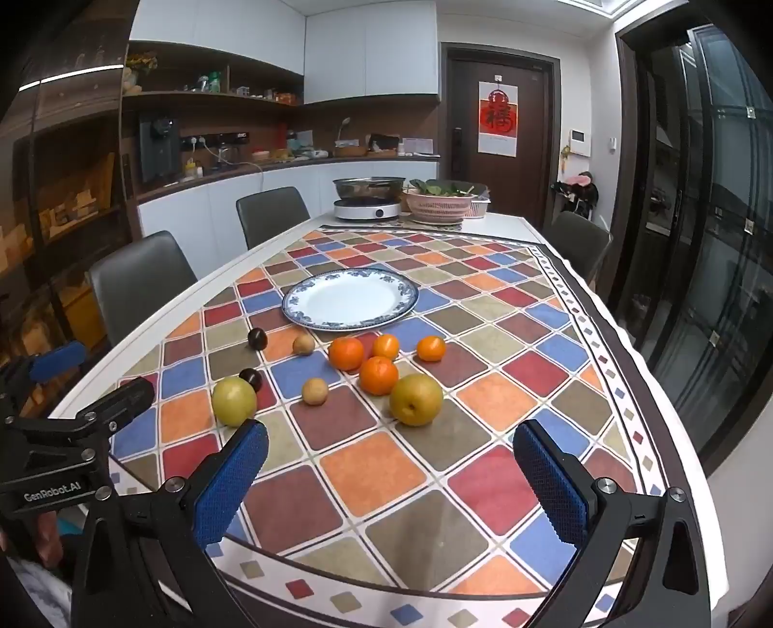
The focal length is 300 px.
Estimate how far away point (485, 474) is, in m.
0.223
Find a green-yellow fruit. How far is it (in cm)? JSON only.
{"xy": [235, 402], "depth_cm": 24.7}
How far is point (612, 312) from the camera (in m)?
1.689
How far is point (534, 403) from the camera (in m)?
0.290
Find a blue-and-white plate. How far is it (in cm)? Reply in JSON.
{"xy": [352, 299], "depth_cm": 48.2}
